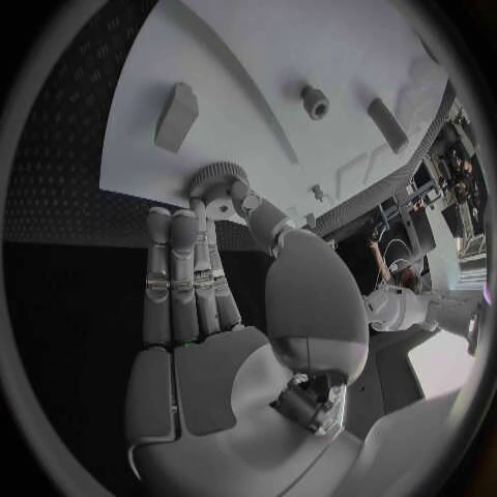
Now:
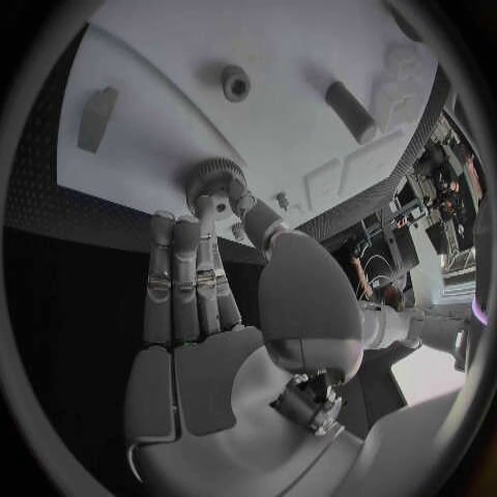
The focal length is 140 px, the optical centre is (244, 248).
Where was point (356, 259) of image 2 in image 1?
[374, 243]
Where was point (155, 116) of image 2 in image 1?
[228, 117]
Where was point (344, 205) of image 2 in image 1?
[366, 191]
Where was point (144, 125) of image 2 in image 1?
[215, 125]
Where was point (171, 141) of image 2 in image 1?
[237, 141]
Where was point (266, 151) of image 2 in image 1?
[314, 151]
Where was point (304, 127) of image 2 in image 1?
[346, 131]
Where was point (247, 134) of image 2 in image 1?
[305, 138]
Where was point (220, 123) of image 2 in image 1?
[288, 130]
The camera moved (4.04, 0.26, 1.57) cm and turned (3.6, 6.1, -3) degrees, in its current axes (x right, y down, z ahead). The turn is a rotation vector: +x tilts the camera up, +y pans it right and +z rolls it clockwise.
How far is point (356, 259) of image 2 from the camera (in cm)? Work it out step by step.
Same point in image 1: (374, 243)
Lens distortion: too large to triangulate
Depth ≈ 112.1 cm
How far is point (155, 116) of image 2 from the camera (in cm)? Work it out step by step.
Same point in image 1: (228, 117)
Lens distortion: too large to triangulate
Depth ≈ 6.2 cm
